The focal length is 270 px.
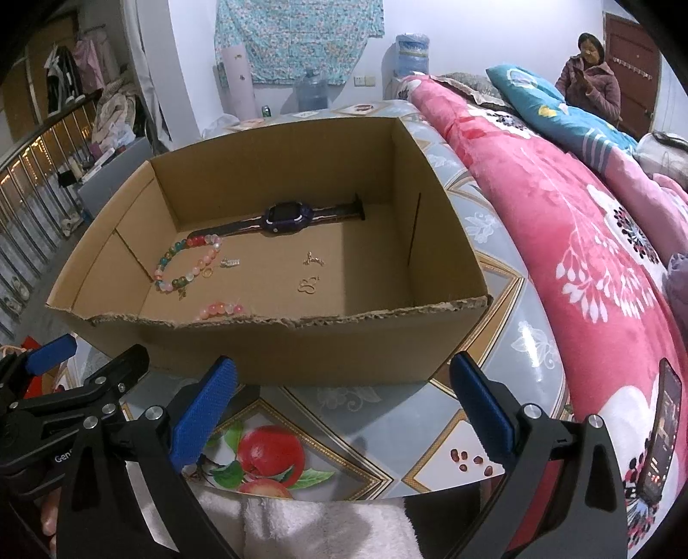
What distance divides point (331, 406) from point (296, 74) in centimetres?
235.7

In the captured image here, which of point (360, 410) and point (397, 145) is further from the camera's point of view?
point (397, 145)

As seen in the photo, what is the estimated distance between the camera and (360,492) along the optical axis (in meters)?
0.140

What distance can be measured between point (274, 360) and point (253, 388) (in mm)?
78

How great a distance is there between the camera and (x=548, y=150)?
0.376 metres

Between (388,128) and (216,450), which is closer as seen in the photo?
(216,450)

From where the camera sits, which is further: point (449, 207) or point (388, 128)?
point (388, 128)

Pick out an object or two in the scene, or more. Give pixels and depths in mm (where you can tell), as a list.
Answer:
- person (591, 82)
- phone (660, 430)
- pink floral quilt (559, 224): 231 mm

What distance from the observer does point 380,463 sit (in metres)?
0.152

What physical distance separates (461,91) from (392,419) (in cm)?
87.2

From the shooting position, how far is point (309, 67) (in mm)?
1601

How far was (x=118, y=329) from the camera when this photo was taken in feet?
0.353

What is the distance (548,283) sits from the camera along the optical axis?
0.679 feet

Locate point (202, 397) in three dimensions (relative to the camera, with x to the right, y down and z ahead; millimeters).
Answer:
(-47, 38, 75)

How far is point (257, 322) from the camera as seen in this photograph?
9.7 cm

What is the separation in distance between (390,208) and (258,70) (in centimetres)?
223.4

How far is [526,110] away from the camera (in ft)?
1.539

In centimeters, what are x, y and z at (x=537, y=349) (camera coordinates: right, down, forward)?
(16.2, 5.4, 16.9)
